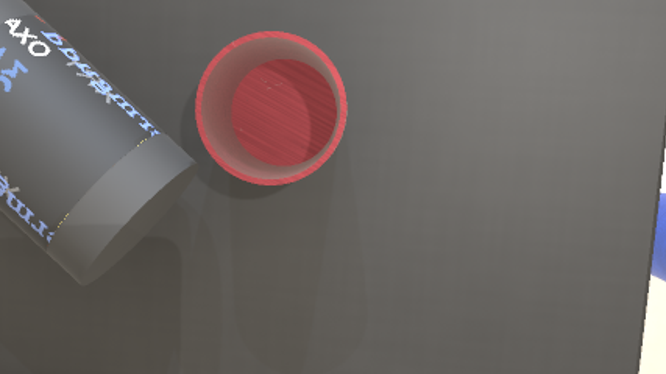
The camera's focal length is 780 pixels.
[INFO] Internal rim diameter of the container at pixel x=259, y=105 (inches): 1.7 inches
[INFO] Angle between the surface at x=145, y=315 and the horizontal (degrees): 0°
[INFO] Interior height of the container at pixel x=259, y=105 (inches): 1.6 inches
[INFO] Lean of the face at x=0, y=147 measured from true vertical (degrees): 81°
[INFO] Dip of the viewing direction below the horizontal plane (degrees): 86°
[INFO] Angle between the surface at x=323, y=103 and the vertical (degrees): 90°
